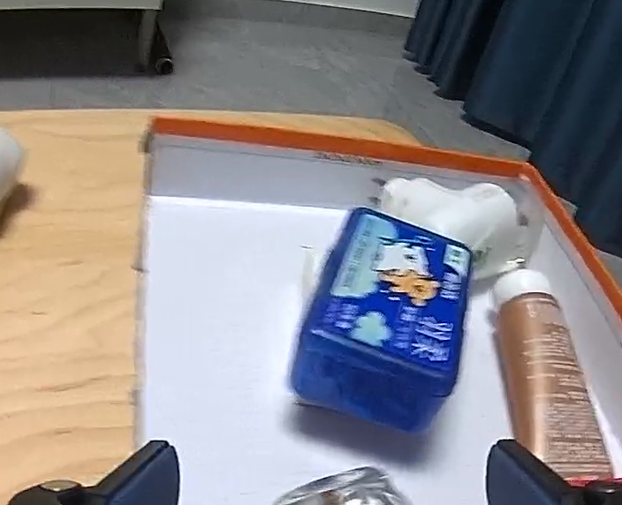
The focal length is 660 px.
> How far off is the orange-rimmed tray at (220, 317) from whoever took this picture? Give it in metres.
0.301
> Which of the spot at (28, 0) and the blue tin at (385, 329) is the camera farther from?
spot at (28, 0)
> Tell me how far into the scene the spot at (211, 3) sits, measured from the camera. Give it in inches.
66.2
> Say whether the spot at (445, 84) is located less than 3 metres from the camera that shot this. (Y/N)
Y
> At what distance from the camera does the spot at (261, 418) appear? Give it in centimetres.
26.3
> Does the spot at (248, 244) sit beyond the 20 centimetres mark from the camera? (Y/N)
Y
